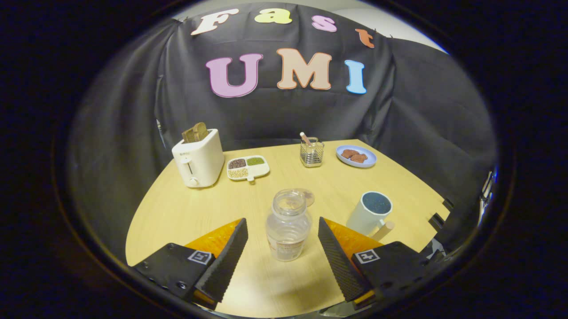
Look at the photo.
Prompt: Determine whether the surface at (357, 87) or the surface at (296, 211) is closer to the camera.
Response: The surface at (296, 211)

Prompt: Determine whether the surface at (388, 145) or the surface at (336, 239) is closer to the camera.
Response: The surface at (336, 239)

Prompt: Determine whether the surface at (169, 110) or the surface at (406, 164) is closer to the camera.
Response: The surface at (169, 110)

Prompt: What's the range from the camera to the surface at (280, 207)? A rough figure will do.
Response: 15 cm

